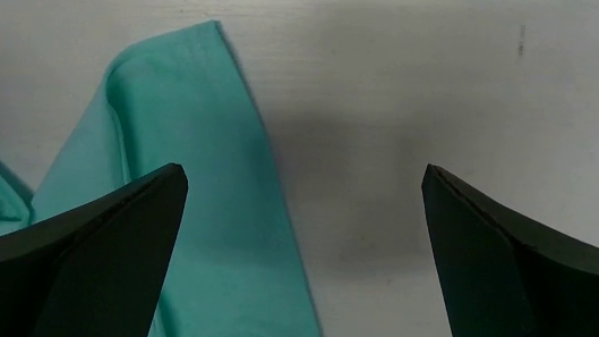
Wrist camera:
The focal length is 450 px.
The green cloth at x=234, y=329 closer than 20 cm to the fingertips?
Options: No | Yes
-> Yes
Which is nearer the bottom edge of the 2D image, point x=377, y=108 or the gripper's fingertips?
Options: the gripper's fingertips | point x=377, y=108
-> the gripper's fingertips
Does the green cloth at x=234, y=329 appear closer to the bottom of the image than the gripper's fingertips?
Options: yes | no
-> yes
